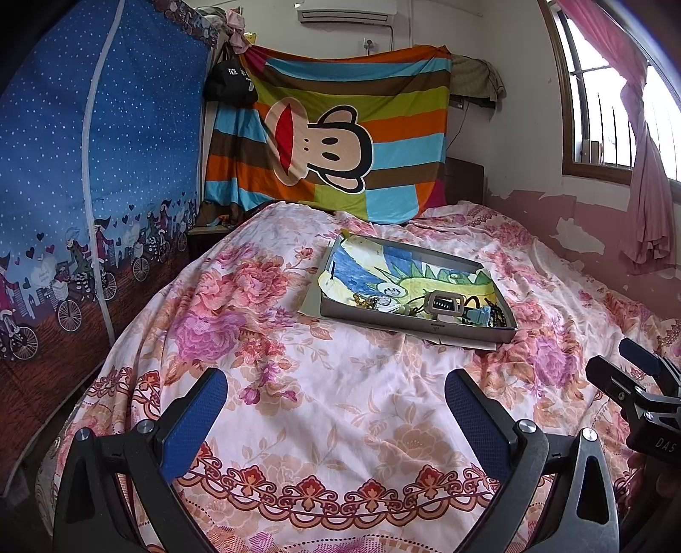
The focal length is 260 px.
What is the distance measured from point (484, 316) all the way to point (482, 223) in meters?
1.228

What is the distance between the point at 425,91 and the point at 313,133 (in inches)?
33.90

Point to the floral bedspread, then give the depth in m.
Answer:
[298,383], 0.264 m

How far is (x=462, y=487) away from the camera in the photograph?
0.135m

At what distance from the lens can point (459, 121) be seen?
1523 mm

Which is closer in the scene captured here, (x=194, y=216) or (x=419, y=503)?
(x=419, y=503)

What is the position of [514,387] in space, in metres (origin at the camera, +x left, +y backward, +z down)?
(-0.224, -0.260, 0.114)

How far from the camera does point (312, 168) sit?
1.343 meters

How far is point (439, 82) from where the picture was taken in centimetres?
128.3

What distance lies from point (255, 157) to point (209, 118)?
0.381 metres

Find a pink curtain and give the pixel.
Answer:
(639,149)

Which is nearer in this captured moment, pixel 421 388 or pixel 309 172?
pixel 421 388

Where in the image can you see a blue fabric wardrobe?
(85,170)

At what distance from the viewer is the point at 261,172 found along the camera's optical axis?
1.248 m

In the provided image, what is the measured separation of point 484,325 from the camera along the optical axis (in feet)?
1.206

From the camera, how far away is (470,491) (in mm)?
130

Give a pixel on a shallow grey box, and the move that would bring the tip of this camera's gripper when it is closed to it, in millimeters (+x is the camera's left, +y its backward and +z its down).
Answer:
(419, 328), offset (-126, -248, 12)

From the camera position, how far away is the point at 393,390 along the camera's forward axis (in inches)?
11.07

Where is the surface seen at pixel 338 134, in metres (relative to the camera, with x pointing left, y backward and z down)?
(-0.012, -1.419, -1.017)

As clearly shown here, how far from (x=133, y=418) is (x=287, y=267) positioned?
1.226 ft

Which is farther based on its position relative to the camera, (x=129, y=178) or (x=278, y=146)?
(x=278, y=146)

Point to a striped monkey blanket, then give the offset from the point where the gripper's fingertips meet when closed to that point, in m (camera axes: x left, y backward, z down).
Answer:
[332, 141], offset (0.022, -1.286, -0.998)
